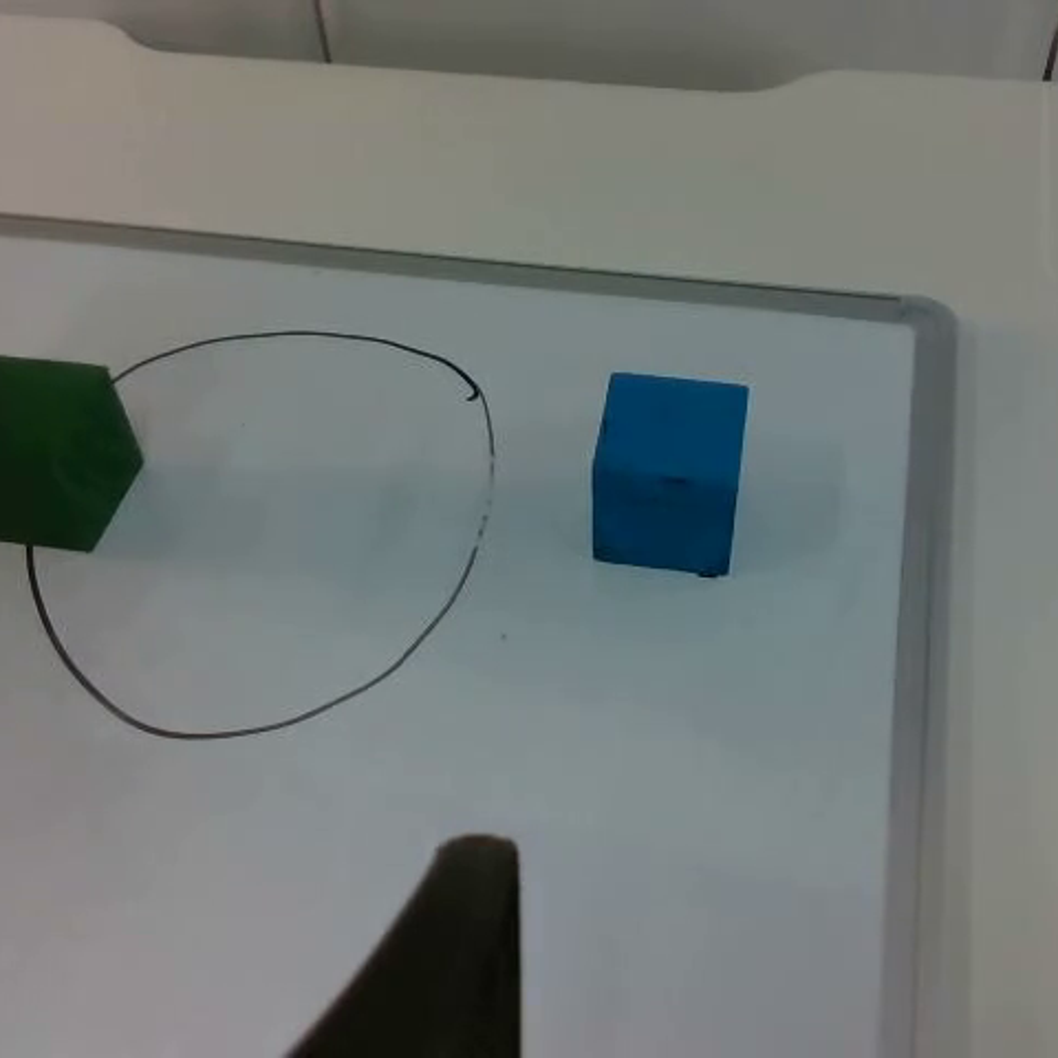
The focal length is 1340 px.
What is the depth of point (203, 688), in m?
0.453
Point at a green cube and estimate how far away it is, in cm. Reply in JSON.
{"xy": [34, 452], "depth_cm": 45.8}
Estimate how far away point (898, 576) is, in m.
0.471
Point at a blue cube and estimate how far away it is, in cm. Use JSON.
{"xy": [664, 474], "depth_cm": 43.8}
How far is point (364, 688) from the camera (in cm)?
44.9
